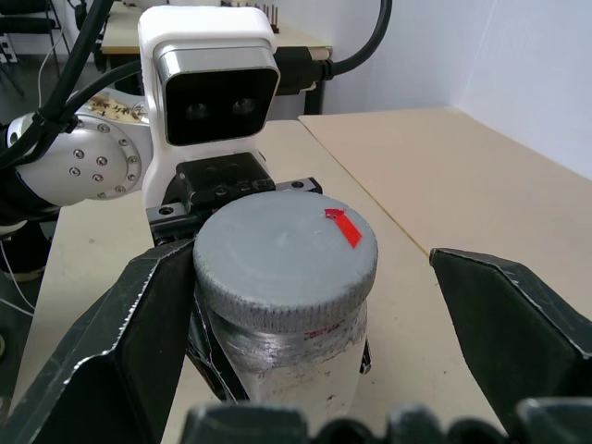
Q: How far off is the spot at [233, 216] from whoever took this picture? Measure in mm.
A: 101
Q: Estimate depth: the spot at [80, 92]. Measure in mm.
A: 150
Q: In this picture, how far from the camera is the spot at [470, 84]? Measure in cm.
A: 75.3
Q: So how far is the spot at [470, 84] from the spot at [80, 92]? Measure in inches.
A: 31.2
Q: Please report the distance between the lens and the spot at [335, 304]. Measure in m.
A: 0.080
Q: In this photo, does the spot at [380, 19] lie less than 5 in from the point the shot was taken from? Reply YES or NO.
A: NO
